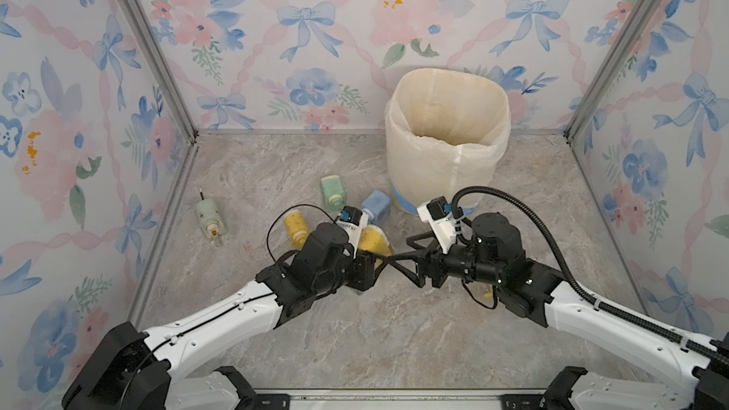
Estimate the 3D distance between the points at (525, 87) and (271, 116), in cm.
75.2
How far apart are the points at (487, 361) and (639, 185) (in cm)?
57.8
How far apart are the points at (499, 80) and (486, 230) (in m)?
0.65
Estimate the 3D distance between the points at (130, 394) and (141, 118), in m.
0.77
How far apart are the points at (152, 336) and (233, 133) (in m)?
0.86
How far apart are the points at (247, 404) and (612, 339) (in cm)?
55.3
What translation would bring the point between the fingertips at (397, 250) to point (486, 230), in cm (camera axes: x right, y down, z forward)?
12.1, -6.0, -15.1
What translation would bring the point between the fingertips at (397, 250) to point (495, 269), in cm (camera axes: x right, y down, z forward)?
13.6, 0.1, -15.0
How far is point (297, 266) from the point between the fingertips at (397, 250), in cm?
21.2
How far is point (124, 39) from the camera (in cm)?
92.7
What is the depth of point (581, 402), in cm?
62.7
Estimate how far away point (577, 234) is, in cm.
101.5
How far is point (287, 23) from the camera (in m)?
1.00
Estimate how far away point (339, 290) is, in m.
0.71
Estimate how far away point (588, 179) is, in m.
1.19
